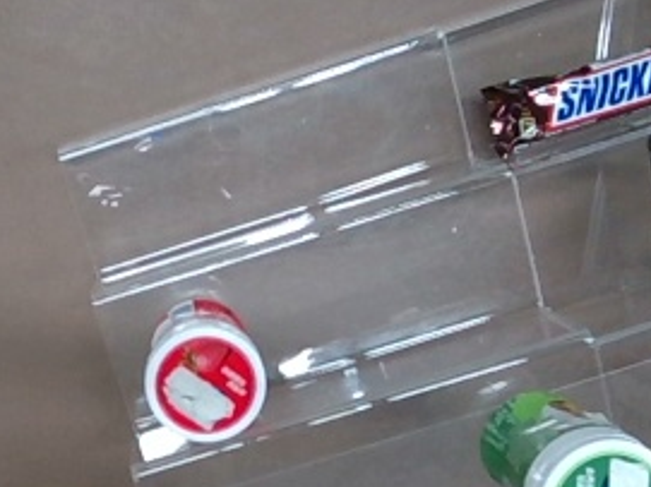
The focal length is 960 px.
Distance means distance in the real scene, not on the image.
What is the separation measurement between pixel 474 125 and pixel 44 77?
0.244 metres

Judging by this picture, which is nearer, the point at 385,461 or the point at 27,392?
the point at 385,461

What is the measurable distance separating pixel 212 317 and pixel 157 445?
125mm

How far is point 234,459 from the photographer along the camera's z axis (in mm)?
555

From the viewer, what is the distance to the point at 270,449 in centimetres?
56.5

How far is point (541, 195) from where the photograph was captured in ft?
1.905

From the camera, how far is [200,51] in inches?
21.39

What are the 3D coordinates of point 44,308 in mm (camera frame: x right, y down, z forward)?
(-165, 37, 546)

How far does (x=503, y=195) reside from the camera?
577 millimetres

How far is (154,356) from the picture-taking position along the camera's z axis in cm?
39.2

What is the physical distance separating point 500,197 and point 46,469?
31.4cm

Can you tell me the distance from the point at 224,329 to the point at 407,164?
0.695ft

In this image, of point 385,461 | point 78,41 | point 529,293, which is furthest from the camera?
point 529,293

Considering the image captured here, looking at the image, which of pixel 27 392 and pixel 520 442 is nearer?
pixel 520 442

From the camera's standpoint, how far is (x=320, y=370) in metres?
0.568

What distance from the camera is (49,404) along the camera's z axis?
0.553 metres

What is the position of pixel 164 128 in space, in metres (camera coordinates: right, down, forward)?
(-0.091, -0.065, 0.542)

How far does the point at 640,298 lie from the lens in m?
0.581

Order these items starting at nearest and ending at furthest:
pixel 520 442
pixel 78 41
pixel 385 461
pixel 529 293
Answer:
pixel 520 442, pixel 385 461, pixel 78 41, pixel 529 293

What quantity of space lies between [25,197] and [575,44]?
318mm

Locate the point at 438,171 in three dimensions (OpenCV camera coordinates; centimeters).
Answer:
(6.3, -4.0, 56.7)

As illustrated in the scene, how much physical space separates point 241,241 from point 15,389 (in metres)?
0.163
